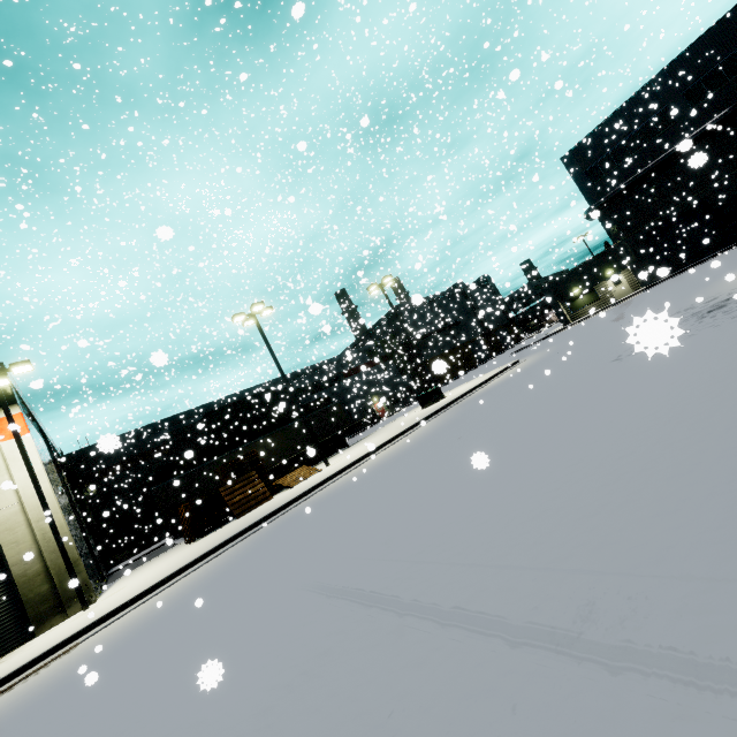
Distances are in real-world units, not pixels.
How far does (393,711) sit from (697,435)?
3918mm

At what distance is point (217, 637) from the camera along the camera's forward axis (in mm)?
5223

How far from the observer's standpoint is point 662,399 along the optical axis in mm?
5387

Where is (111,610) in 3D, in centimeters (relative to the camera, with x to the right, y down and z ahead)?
(-729, 687, 1044)

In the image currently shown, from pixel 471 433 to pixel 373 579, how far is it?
6.46m

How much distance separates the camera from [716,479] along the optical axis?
9.89 ft

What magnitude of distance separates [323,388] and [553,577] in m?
47.9

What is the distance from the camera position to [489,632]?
105 inches

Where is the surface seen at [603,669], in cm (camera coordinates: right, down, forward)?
(127, 162, 199)

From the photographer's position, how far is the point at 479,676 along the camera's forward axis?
235cm

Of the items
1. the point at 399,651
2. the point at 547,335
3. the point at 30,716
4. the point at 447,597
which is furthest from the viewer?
the point at 547,335

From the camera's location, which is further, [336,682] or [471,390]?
[471,390]

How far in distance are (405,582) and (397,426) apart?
61.7 feet

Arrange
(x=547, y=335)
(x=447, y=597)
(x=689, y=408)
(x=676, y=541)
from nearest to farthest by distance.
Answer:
(x=676, y=541), (x=447, y=597), (x=689, y=408), (x=547, y=335)

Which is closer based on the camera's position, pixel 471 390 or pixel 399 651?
pixel 399 651

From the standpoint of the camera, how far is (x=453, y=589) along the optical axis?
134 inches

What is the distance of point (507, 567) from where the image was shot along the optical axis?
130 inches

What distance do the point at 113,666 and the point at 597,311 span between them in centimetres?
4140

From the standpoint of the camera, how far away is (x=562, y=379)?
36.7 ft

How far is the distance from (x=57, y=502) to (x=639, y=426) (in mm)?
20132

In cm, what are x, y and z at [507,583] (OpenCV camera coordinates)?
(117, 180, 310)

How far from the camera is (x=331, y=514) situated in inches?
368

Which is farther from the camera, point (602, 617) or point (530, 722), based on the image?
point (602, 617)
